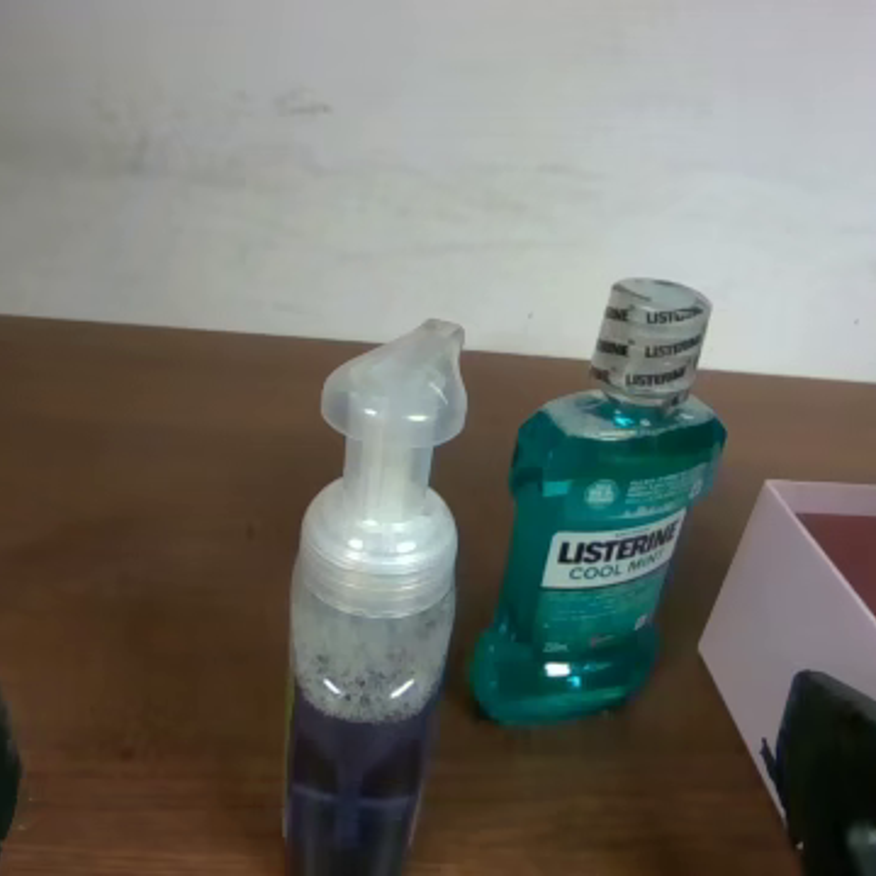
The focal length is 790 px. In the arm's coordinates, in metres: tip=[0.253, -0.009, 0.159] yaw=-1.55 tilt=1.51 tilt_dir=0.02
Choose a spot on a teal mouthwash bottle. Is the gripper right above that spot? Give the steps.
Teal mouthwash bottle: at (621, 441)
Going straight down, the gripper lands: below the picture
Offset right in the picture ≈ 0.071 m
Offset up in the picture ≈ 0.149 m
Picture right, in the arm's axes = (cos(yaw), sin(yaw)) = (cos(-1.55), sin(-1.55)) = (0.021, -1.000)
Picture up, in the arm's axes = (-sin(yaw), cos(yaw)) = (1.000, 0.021)
Move = offset right * picture right + offset up * picture up = 0.071 * (0.021, -1.000) + 0.149 * (1.000, 0.021) = (0.150, -0.068) m
Goal = tip + move = (0.253, -0.009) + (0.150, -0.068) = (0.403, -0.077) m
Length of the move = sqrt(0.150^2 + (-0.068)^2) = 0.165 m
Lined up (within 0.02 m)? 0.165 >= 0.02, so no
